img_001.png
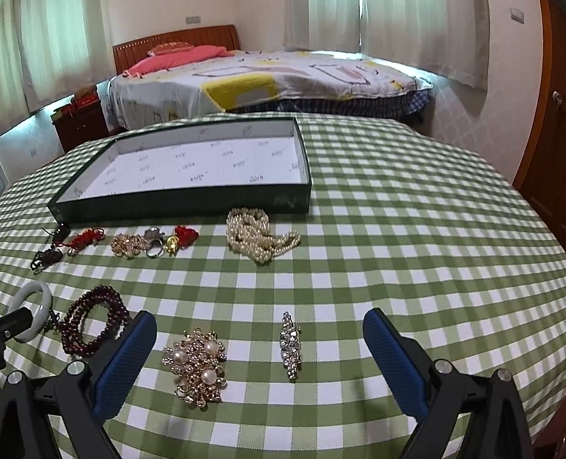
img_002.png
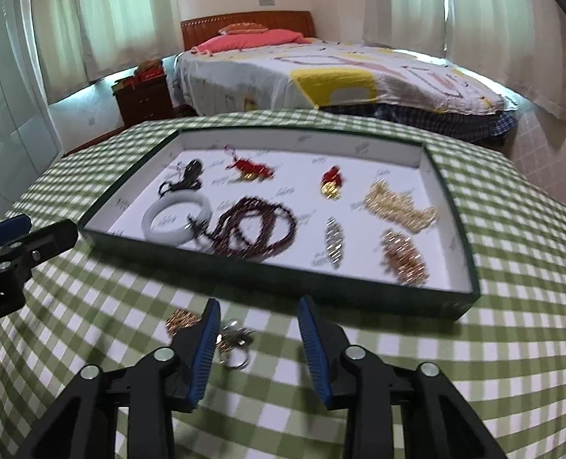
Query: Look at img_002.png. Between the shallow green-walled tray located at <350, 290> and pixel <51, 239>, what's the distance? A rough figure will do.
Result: I'd say 17 cm.
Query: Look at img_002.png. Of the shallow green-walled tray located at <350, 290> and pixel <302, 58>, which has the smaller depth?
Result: The shallow green-walled tray located at <350, 290> is closer.
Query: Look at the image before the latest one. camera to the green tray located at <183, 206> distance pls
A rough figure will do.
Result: Approximately 24 cm.
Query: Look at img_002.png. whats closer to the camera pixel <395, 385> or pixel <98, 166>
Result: The closer one is pixel <395, 385>.
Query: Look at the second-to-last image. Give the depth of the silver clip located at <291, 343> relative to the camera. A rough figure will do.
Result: It's 15 cm away.
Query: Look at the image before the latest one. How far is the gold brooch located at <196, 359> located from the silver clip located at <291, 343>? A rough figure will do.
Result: My estimate is 6 cm.
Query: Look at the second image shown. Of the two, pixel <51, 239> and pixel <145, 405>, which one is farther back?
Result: The farther one is pixel <51, 239>.
